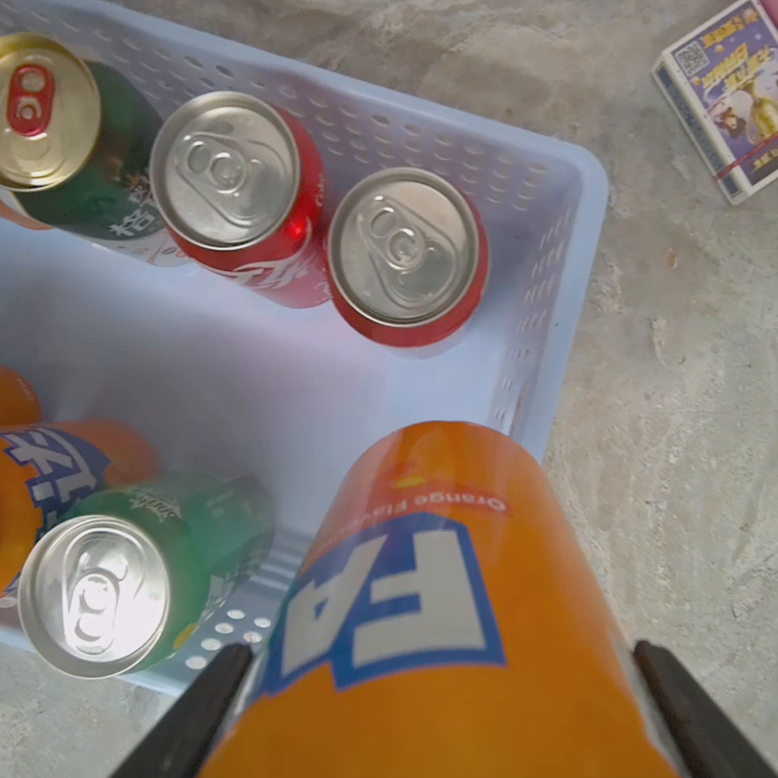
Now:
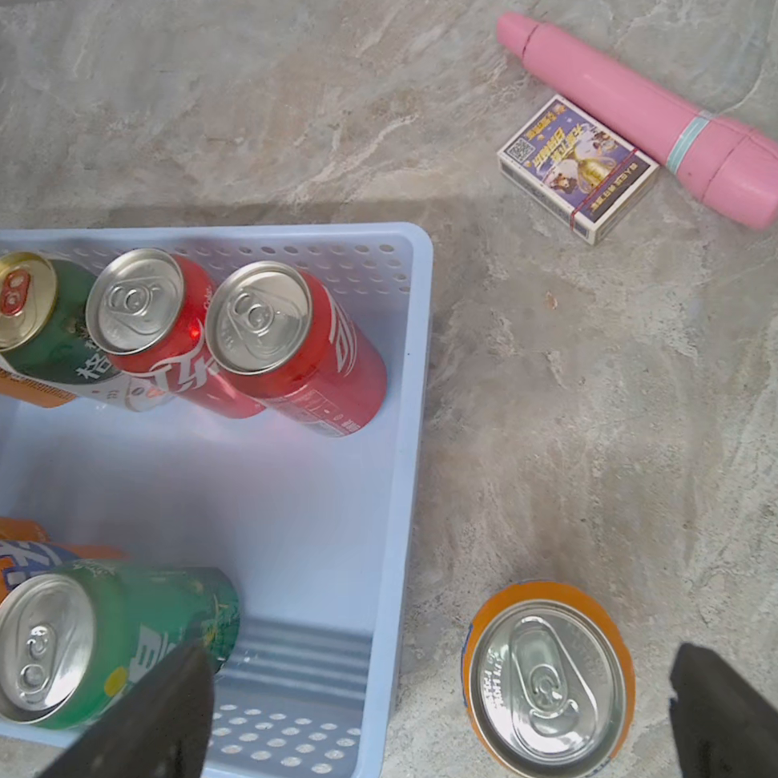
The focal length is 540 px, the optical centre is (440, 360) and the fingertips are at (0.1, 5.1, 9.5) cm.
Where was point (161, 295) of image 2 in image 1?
[266, 175]
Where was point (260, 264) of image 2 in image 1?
[406, 168]
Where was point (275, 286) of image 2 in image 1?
[425, 206]
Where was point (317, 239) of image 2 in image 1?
[457, 130]
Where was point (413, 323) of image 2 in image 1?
[570, 285]
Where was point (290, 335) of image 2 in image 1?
[439, 281]
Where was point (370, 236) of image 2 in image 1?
[528, 150]
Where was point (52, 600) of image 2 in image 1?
[108, 544]
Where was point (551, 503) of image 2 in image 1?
[621, 479]
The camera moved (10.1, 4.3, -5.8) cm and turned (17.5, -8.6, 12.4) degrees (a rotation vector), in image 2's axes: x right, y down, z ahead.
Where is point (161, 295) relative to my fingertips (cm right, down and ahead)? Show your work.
In image 1: (266, 175)
Lens distortion: small
With the camera's turn undone = (266, 175) rotated by (-17.5, 8.6, -12.4) degrees = (342, 379)
Shift in x = 342 - 161 = 181 px
Pixels from centre = 342 - 440 = -98 px
Depth = (focal length * move right - pixels from centre * move ahead) / shift = (540 * 10.1 - (-98) * (-5.8)) / 181 = (5454 - 568.4) / 181 = 4885.6 / 181 = 27.0 cm
Right of the camera ~ -13.9 cm
Down from the camera ~ -3.1 cm
Offset = (right, down, depth) - fingertips = (-13.9, -3.1, 27.0) - (0.1, 5.1, 9.5) = (-14.0, -8.2, 17.5) cm
Would the fingertips close on that exact spot? no
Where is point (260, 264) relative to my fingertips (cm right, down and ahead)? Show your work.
In image 1: (406, 168)
Lens distortion: small
With the camera's turn undone = (406, 168) rotated by (-17.5, 8.6, -12.4) degrees = (466, 342)
Shift in x = 466 - 260 = 206 px
Pixels from centre = 466 - 440 = 26 px
Depth = (focal length * move right - pixels from centre * move ahead) / shift = (540 * 10.1 - 26 * (-5.8)) / 206 = (5454 - (-150.8)) / 206 = 5604.8 / 206 = 27.2 cm
Right of the camera ~ -9.1 cm
Down from the camera ~ -4.5 cm
Offset = (right, down, depth) - fingertips = (-9.1, -4.5, 27.2) - (0.1, 5.1, 9.5) = (-9.2, -9.6, 17.7) cm
Would the fingertips close on that exact spot? no
